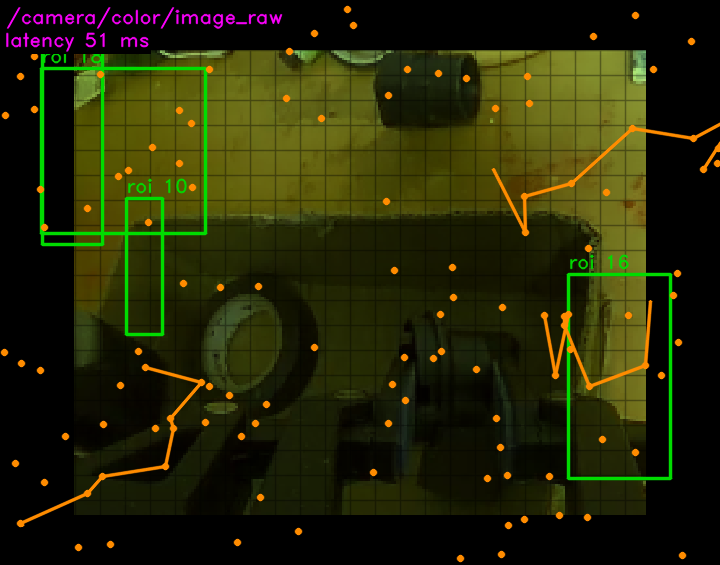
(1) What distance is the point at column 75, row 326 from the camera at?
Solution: Roughly 21.6 cm.
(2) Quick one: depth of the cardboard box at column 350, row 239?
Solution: It's 24.0 cm away.
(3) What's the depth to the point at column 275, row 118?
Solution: Around 38.9 cm.
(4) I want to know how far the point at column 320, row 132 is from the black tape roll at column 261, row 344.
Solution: My estimate is 13.9 cm.
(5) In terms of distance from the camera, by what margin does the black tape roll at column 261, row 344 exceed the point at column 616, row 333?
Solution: By about 8.1 cm.
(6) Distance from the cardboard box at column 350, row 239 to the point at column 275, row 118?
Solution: Just about 18.4 cm.
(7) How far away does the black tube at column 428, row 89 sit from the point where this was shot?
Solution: Somewhere near 28.1 cm.
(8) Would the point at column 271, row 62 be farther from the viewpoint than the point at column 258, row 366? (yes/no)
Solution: Yes
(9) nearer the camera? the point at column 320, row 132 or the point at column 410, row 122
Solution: The nearer one is the point at column 410, row 122.
